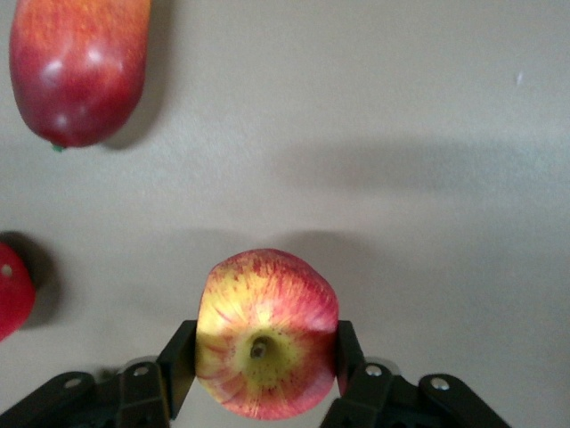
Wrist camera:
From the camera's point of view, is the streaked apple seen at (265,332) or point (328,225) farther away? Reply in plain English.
It would be point (328,225).
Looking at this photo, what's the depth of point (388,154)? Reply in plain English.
Point (388,154) sits about 9 in away.
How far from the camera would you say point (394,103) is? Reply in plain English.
Maybe 8 in.
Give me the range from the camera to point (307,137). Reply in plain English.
Looks like 9 in.
